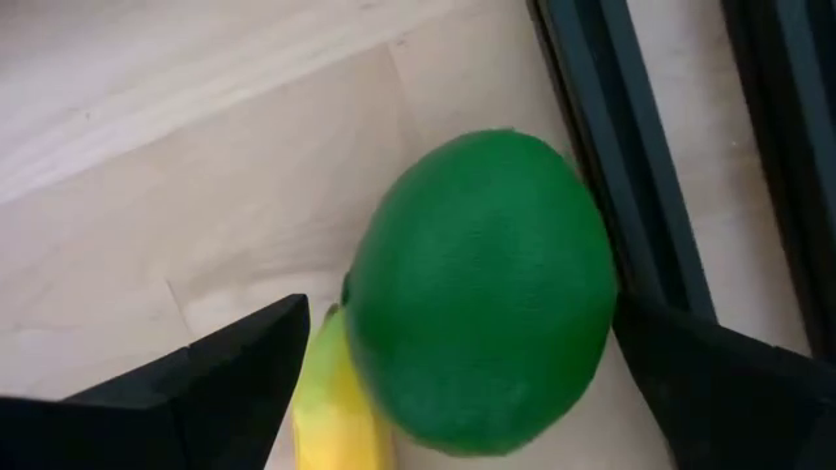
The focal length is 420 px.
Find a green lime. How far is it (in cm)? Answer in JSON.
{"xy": [482, 290], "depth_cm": 8.9}
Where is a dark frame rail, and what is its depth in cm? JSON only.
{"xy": [627, 156], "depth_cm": 12.0}
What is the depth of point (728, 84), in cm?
12.5
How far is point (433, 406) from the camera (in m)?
0.09
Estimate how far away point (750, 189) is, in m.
0.13
